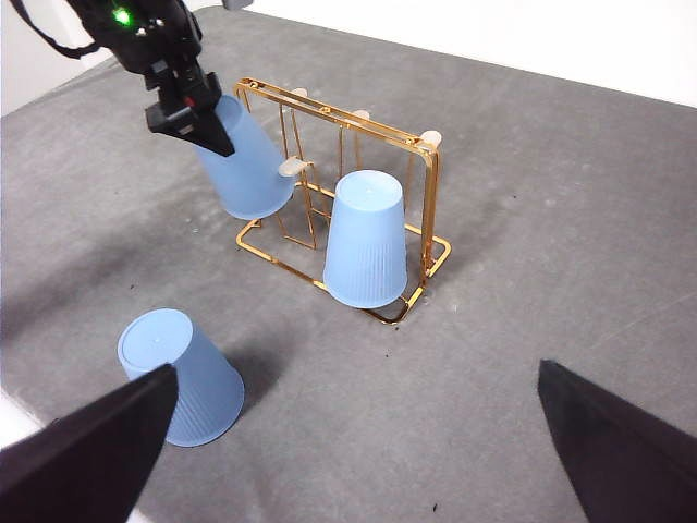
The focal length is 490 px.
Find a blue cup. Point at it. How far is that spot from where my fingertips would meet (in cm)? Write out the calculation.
Where the fingertips would meet: pixel (361, 378), depth ≈ 12.3 cm
Blue cup: pixel (366, 247), depth ≈ 40.2 cm
Ahead = object depth - fingertip depth = 40.2 - 12.3 = 27.9 cm
Right of the fingertips ≈ 0.7 cm
Down from the fingertips ≈ -4.0 cm
Total distance = √(ahead² + right² + down²) = √(27.9² + 0.7² + (-4.0)²) = 28.2 cm
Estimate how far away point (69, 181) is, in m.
0.687
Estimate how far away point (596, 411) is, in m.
0.096
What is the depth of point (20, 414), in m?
0.459
